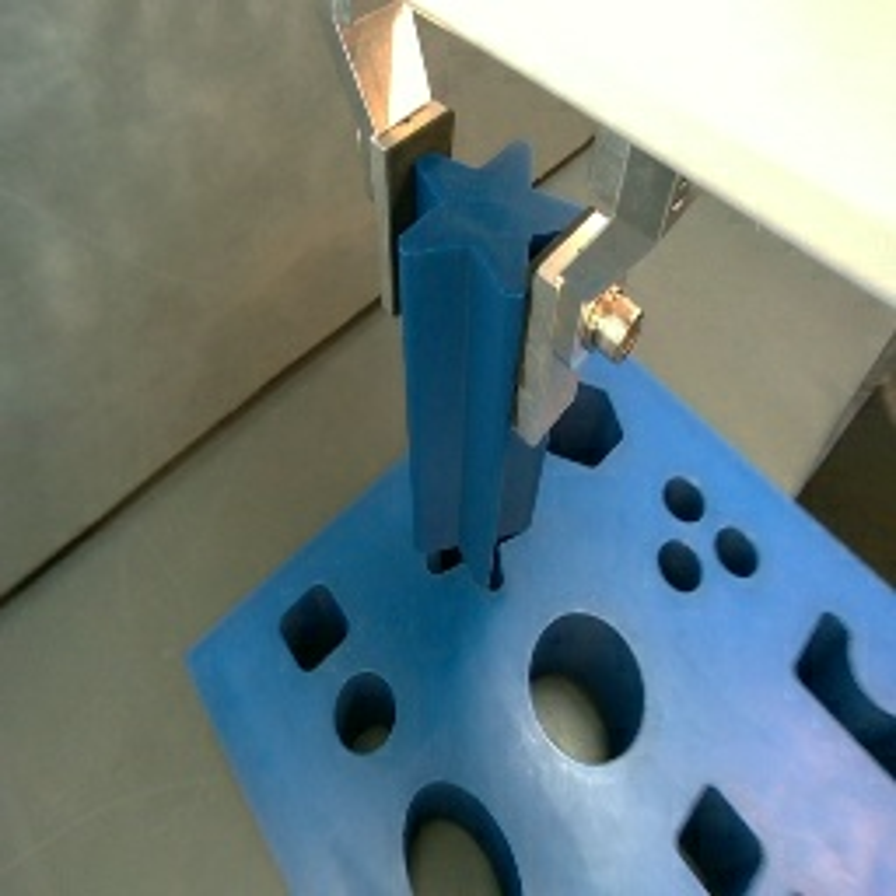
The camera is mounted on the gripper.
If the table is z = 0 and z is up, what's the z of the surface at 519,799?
~50 mm.
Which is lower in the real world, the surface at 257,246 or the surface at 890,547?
The surface at 890,547.
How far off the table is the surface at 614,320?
~181 mm.
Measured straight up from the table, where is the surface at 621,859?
~51 mm.
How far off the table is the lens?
~255 mm.
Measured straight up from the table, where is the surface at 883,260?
~218 mm.
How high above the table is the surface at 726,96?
~222 mm.
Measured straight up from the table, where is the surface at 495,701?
~50 mm.
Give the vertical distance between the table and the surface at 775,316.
~0 mm.
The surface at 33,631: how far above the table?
~0 mm.
